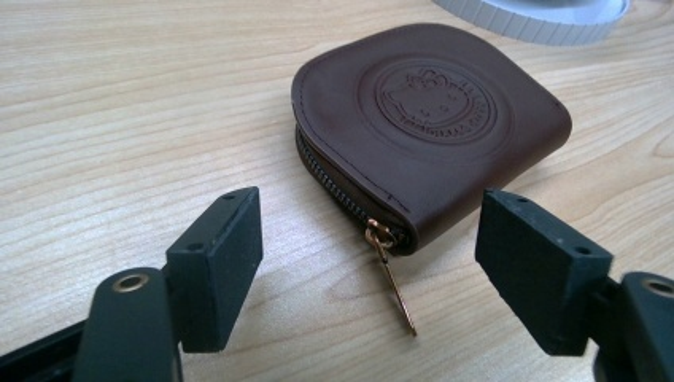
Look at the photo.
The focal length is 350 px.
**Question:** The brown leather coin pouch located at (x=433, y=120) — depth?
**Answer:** From the viewpoint of this photo, the brown leather coin pouch located at (x=433, y=120) is 130 millimetres away.

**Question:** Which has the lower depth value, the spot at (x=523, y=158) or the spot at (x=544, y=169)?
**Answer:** The nearer to the camera, of the spot at (x=523, y=158) and the spot at (x=544, y=169), is the spot at (x=523, y=158).

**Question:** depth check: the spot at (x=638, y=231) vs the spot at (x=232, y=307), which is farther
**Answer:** For the spot at (x=638, y=231) versus the spot at (x=232, y=307), the deeper object is the spot at (x=638, y=231).

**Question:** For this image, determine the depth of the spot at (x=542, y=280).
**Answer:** The z-distance from the camera to the spot at (x=542, y=280) is 72 millimetres.

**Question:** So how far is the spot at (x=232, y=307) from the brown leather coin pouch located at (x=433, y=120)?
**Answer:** The distance from the spot at (x=232, y=307) to the brown leather coin pouch located at (x=433, y=120) is 96 millimetres.

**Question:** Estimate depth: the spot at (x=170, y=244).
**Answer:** Looking through the camera, the spot at (x=170, y=244) is about 117 millimetres away.

